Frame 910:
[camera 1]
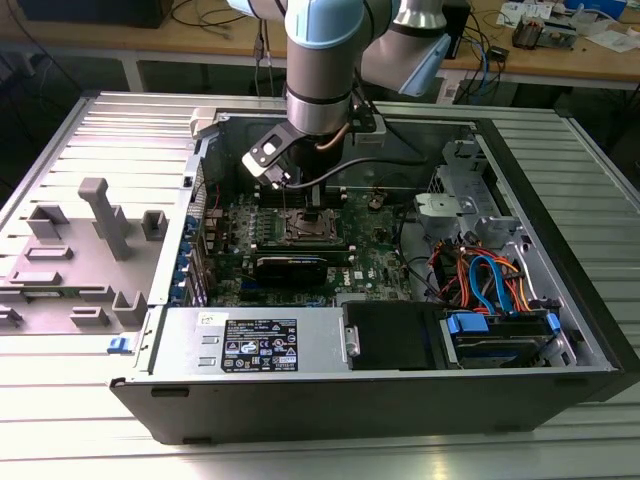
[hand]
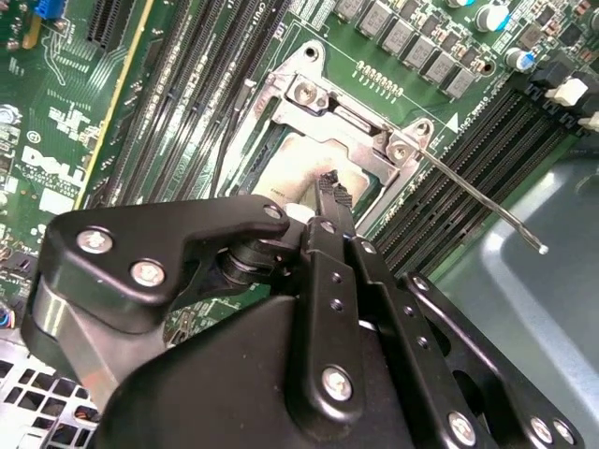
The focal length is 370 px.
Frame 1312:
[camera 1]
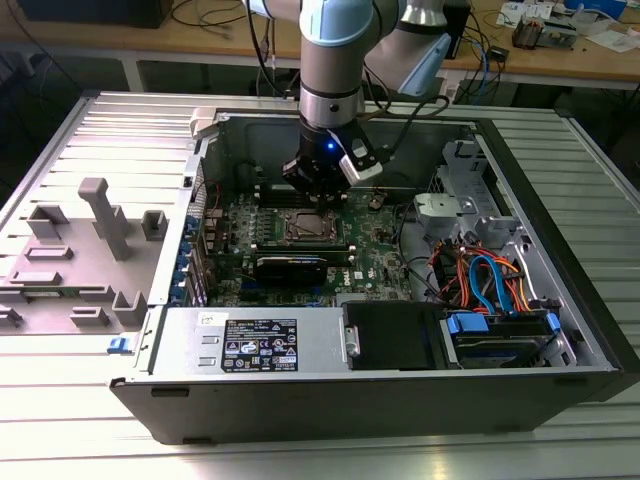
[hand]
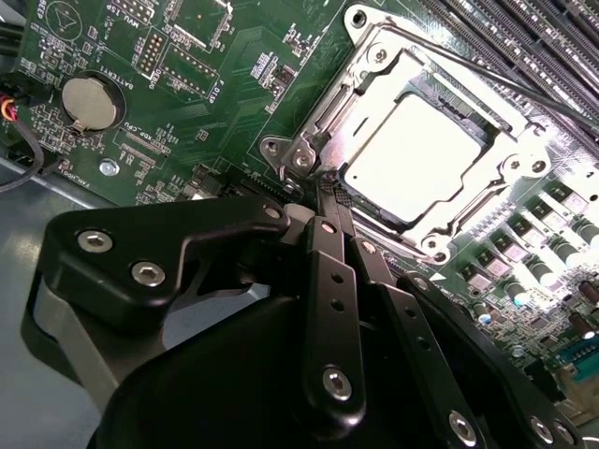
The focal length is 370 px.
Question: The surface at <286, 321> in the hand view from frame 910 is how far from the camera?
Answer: 8.1 cm

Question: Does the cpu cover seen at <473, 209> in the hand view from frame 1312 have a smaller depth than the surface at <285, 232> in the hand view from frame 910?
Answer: No

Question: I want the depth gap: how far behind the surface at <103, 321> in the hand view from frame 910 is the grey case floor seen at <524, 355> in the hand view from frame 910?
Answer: 7.6 cm

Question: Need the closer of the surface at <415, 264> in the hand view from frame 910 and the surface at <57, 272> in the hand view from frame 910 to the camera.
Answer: The surface at <57, 272> in the hand view from frame 910

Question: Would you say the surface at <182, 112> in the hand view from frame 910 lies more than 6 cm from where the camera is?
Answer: Yes

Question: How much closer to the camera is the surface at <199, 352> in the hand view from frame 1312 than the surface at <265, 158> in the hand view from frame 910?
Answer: 8.9 cm

